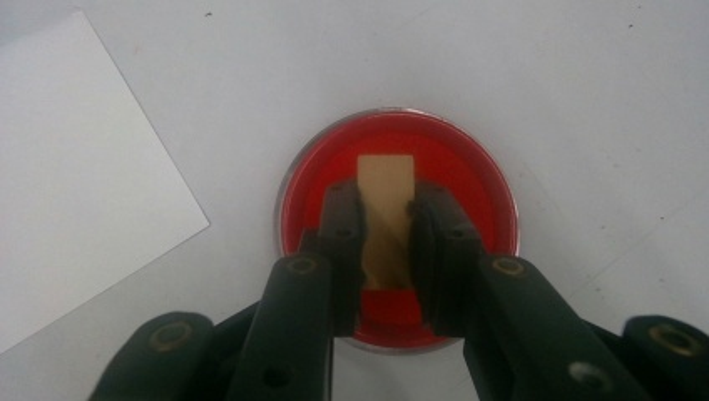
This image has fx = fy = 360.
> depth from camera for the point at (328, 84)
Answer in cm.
13.8 centimetres
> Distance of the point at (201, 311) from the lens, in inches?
4.8 inches
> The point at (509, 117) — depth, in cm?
13.9 centimetres
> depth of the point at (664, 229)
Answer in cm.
13.5 centimetres
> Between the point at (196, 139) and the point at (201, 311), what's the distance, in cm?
6.1 centimetres
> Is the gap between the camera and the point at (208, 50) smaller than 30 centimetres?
yep
